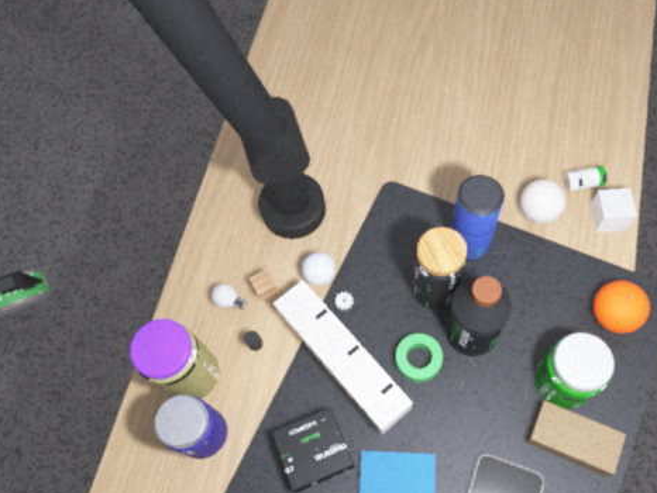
Please report the distance between the lens and the box at (575, 438). [centimeters] Leave out the unit.

72.0

Can you tell if the jar at (191, 427) is more than 200 cm away from the camera?

No

distance from the box at (575, 438) to the jar at (191, 427) in centimeters? Leave out the unit.

42.5

